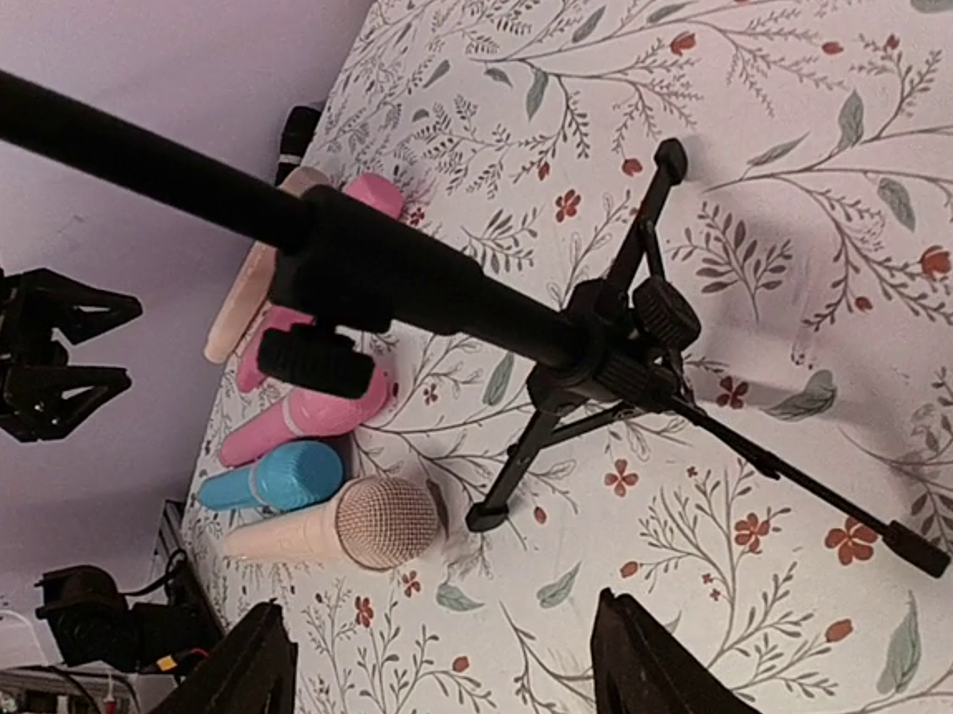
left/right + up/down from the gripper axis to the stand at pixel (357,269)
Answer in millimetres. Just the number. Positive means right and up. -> [-15, 56]
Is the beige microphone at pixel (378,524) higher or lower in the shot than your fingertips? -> Higher
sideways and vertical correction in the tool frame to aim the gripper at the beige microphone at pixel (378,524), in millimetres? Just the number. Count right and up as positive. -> [-26, -95]
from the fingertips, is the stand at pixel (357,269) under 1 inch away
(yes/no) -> No
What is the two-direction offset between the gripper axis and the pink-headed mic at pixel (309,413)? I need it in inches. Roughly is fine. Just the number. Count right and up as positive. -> [-3, -4]
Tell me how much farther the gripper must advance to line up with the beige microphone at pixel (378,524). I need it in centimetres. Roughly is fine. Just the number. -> 13
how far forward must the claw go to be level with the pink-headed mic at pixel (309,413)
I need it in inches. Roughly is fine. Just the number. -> 9
